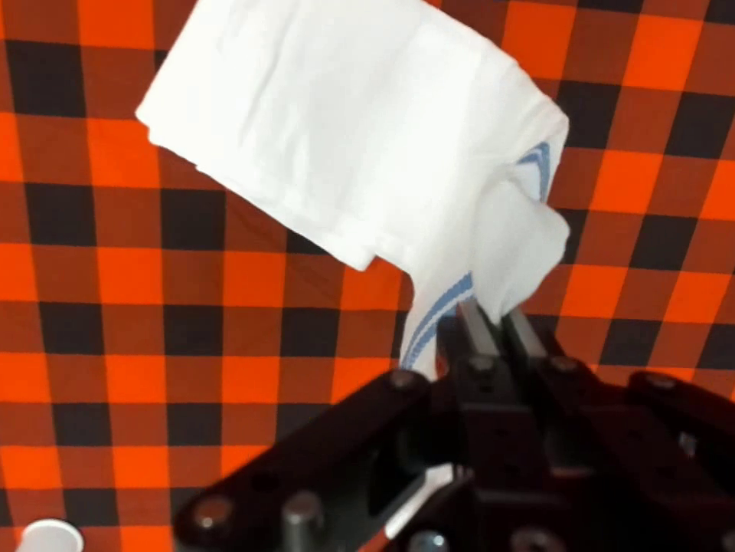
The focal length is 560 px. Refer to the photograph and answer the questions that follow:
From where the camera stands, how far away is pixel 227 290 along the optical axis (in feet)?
1.280

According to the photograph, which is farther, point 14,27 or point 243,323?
point 243,323

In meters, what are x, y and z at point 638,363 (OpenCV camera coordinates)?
(0.212, 0.069, 0.433)

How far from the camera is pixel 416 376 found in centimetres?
12.1

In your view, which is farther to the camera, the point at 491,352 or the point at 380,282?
the point at 380,282

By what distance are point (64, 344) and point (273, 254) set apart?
16.3 cm

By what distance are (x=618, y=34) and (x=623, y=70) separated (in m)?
0.022

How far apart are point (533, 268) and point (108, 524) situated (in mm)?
450

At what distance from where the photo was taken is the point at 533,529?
0.074 meters

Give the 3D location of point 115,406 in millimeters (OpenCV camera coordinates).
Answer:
(-187, 97, 423)

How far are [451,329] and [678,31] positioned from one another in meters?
0.291

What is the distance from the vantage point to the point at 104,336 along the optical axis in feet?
1.314

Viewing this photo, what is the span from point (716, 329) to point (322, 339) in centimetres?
30.1

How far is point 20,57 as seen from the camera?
328 mm

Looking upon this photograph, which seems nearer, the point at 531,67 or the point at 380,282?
the point at 531,67

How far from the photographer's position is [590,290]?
0.405 meters

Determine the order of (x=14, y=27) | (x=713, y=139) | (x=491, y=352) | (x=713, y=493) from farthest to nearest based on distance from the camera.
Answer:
(x=713, y=139), (x=14, y=27), (x=491, y=352), (x=713, y=493)

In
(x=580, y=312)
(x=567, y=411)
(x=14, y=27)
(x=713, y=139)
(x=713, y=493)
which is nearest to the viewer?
(x=713, y=493)

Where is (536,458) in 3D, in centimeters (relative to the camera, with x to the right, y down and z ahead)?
(2.8, 3.0, 9.1)

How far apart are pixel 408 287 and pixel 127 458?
10.16 inches

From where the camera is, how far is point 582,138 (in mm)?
361

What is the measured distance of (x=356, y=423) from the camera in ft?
0.351

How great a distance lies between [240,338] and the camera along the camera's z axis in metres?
0.405
